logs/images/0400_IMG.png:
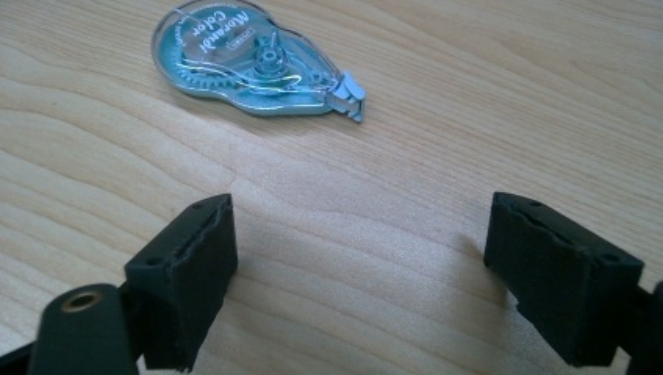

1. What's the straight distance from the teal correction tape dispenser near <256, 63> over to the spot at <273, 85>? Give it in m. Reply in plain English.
The vector from the teal correction tape dispenser near <256, 63> to the spot at <273, 85> has a length of 0.012 m.
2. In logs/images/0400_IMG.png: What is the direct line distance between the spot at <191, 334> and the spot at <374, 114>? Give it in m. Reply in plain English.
Going straight from the spot at <191, 334> to the spot at <374, 114> covers 0.100 m.
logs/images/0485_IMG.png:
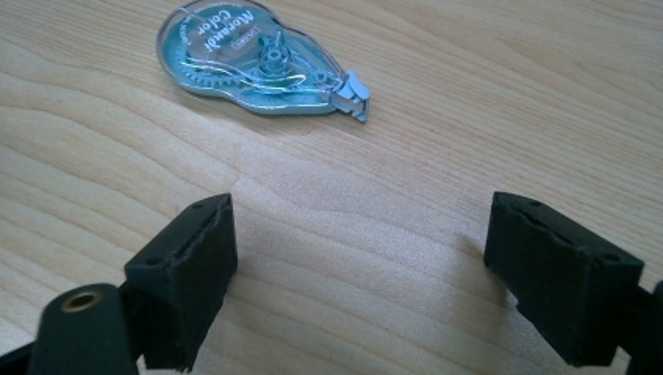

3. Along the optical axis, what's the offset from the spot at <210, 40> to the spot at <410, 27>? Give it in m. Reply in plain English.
The camera's distance to the spot at <410, 27> is greater than its distance to the spot at <210, 40> by 0.028 m.
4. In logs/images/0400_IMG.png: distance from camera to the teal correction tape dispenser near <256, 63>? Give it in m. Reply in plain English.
The camera is separated from the teal correction tape dispenser near <256, 63> by 0.131 m.
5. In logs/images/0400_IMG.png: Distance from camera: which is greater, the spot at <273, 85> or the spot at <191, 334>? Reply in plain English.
Of the spot at <273, 85> and the spot at <191, 334>, the more remote from the camera is the spot at <273, 85>.
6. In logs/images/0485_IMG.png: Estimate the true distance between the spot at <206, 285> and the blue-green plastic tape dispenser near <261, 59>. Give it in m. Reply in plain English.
The actual distance between the spot at <206, 285> and the blue-green plastic tape dispenser near <261, 59> is close to 0.091 m.
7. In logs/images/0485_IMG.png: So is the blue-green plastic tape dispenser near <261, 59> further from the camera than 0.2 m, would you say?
nope
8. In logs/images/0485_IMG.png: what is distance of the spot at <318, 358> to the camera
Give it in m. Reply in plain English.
Relative to the camera, the spot at <318, 358> sits at a depth of 0.092 m.
